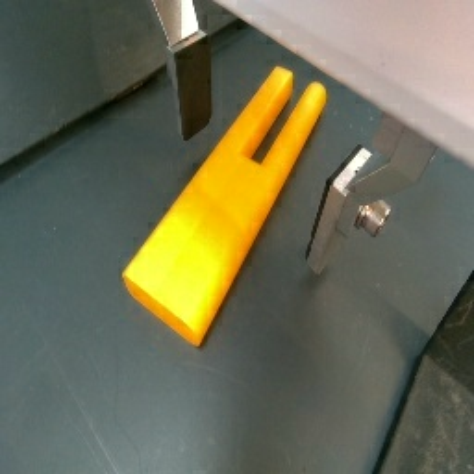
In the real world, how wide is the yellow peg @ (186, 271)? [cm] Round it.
4 cm
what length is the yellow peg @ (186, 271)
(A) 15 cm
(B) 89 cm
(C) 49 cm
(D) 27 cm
(A) 15 cm
